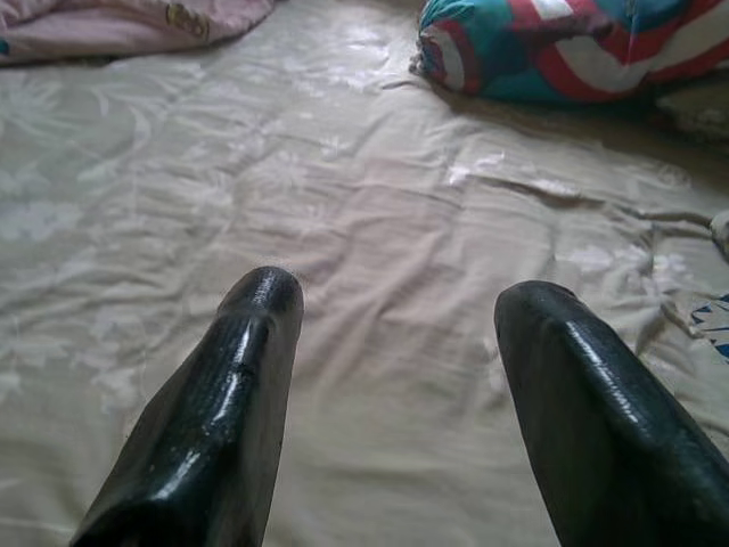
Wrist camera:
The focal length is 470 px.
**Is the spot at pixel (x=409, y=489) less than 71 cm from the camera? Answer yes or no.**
yes

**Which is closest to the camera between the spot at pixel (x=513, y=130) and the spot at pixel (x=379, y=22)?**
the spot at pixel (x=513, y=130)

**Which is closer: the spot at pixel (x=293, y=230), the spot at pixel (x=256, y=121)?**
the spot at pixel (x=293, y=230)

